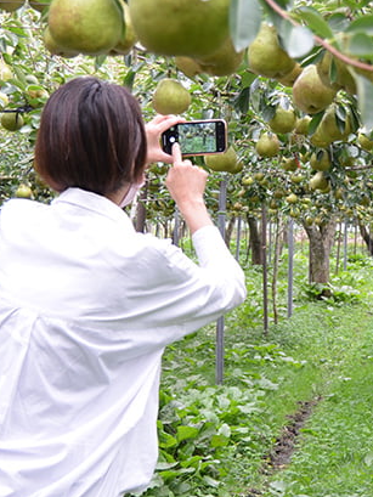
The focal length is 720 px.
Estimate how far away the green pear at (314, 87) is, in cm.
143.4
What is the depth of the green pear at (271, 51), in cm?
120.2
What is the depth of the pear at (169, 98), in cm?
164.6
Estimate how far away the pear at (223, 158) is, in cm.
231.1
